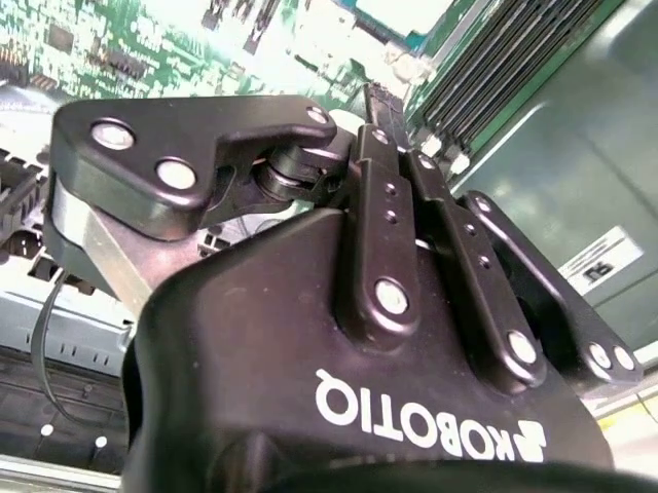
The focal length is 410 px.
What distance is the surface at (539,148) from the camera at? 200 mm
How far off is the surface at (582,383) from the surface at (99,182)? 97 mm
which of the surface at (99,182) and the surface at (64,279) does the camera see from farther away the surface at (64,279)
Range to the surface at (322,297)? 66 mm
Say whether the surface at (472,167) is located less than 400 mm from the camera that shot this. yep
